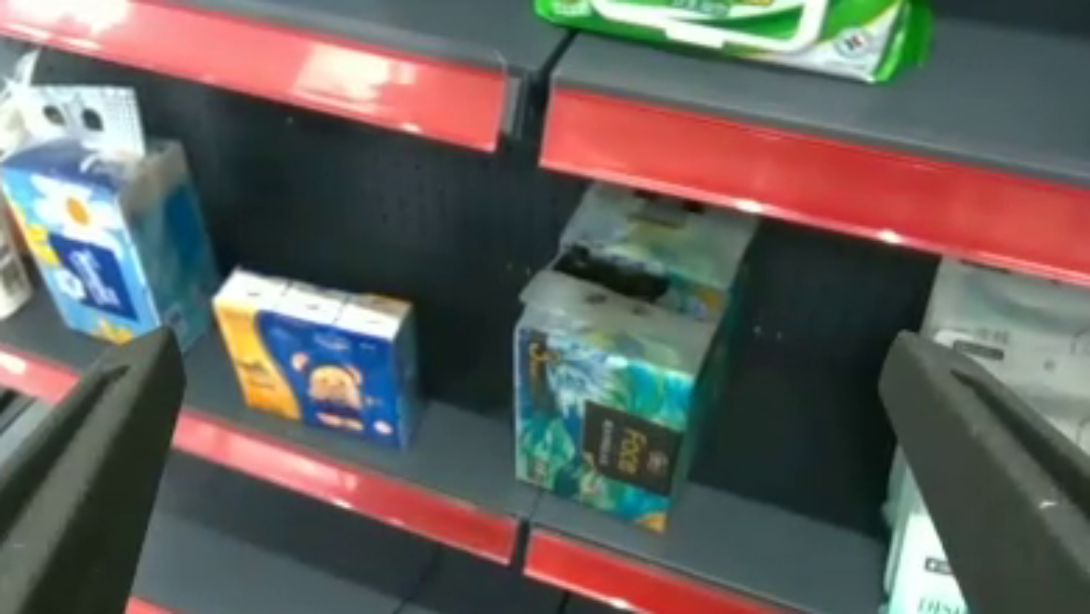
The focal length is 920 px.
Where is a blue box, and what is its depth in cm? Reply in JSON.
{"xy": [110, 216], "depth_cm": 73.3}
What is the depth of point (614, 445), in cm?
67.4
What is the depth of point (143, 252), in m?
0.760
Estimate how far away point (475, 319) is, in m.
0.884
